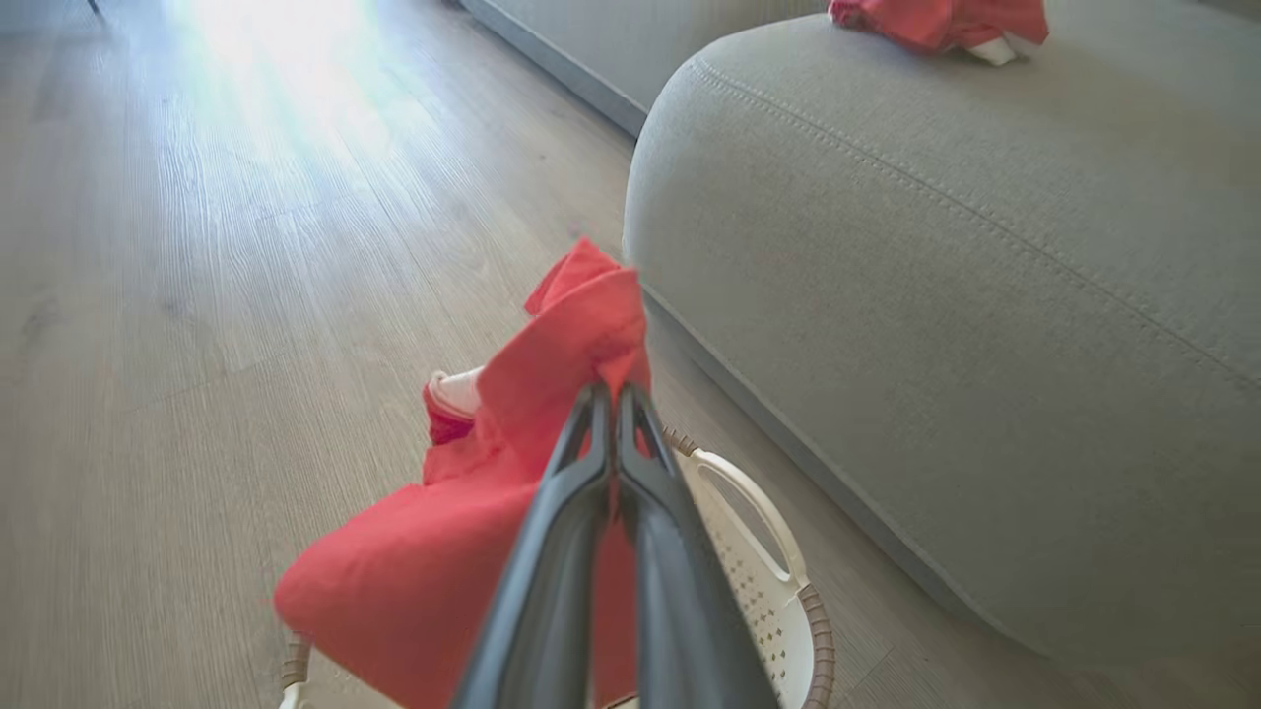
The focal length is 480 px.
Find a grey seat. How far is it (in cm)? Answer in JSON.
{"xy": [937, 296], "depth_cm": 29.6}
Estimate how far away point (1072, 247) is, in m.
0.261
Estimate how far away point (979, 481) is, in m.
0.308
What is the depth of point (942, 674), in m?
0.420
